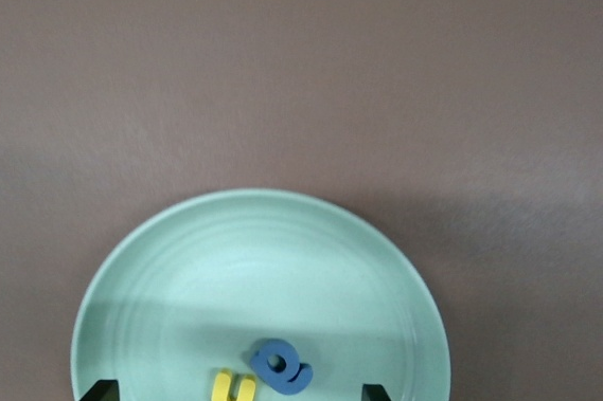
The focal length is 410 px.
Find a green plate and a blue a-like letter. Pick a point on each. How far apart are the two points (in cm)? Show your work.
Green plate: at (242, 239), depth ≈ 22.4 cm
Blue a-like letter: at (283, 367), depth ≈ 23.5 cm
Gap in the image plane ≈ 7.6 cm
Depth gap = 23.5 − 22.4 = 1.1 cm
Distance = √(gap in the image plane² + depth gap²) = √(7.6² + 1.1²) = 7.7 cm
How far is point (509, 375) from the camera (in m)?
0.23
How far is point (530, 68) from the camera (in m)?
0.21
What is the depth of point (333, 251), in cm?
21.9
